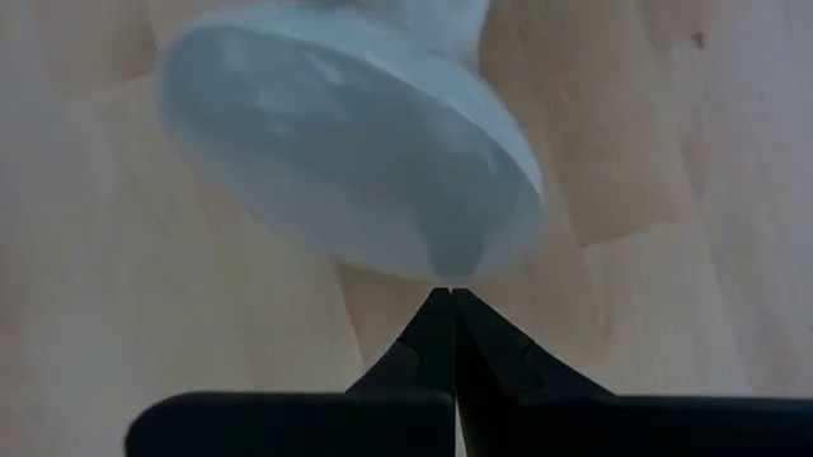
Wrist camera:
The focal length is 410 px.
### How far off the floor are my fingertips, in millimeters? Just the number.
43

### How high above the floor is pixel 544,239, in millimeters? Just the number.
0

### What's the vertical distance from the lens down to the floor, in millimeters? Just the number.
151

